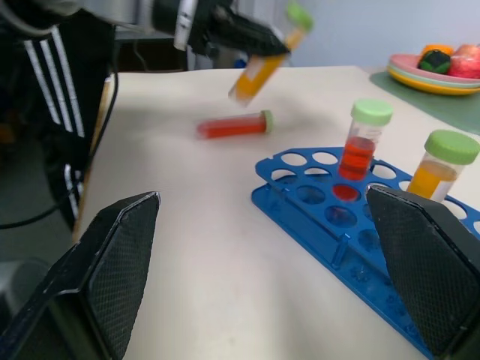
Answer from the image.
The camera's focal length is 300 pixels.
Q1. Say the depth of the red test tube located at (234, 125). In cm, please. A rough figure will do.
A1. around 41cm

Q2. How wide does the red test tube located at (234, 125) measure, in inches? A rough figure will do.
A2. around 1in

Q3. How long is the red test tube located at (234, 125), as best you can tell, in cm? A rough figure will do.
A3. around 11cm

